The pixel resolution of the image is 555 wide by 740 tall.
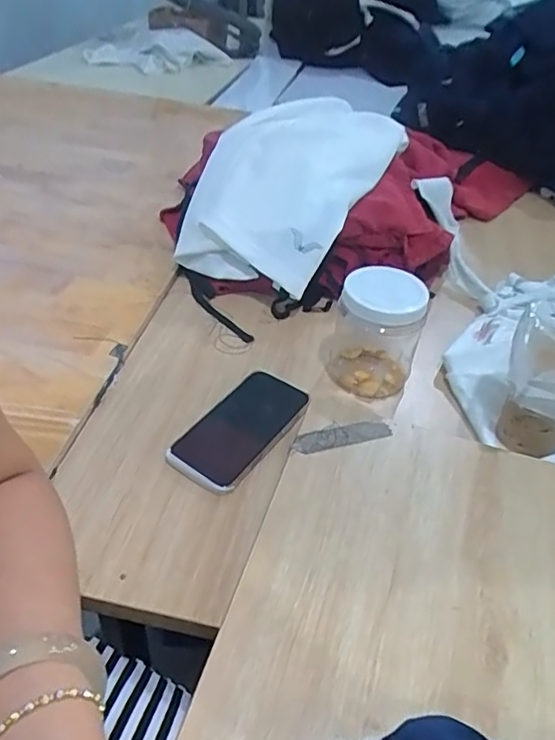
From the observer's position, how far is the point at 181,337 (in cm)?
71.2

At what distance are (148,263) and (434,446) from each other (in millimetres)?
471

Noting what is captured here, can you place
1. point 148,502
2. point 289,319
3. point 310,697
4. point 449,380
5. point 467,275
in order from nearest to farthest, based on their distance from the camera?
point 310,697
point 148,502
point 449,380
point 289,319
point 467,275

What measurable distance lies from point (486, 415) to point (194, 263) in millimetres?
420

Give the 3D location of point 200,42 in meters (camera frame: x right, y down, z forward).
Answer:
(-0.205, -0.873, 1.519)

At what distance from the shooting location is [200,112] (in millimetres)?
1261

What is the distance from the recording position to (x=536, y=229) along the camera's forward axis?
1.057m

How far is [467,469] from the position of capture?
1.733 ft

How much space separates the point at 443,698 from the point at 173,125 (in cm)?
121.1

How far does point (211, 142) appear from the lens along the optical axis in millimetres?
872

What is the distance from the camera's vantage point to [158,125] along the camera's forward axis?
1.267 m

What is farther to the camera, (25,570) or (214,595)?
(214,595)

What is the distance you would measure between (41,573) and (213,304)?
20.28 inches

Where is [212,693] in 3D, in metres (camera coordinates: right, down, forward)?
(-0.043, 0.213, 0.376)

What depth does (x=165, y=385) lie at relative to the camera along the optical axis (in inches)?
25.04

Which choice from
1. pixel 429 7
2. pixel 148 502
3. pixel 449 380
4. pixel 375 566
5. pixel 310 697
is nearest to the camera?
pixel 310 697

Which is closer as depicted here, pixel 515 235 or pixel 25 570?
pixel 25 570

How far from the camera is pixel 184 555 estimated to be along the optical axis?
19.32 inches

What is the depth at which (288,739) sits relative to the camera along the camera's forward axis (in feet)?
1.165

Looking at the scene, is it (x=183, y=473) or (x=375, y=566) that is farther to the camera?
(x=183, y=473)

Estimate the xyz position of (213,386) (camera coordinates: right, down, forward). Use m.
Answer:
(-0.072, 0.018, 0.643)

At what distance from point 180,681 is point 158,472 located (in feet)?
0.592

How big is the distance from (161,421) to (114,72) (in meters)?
1.218
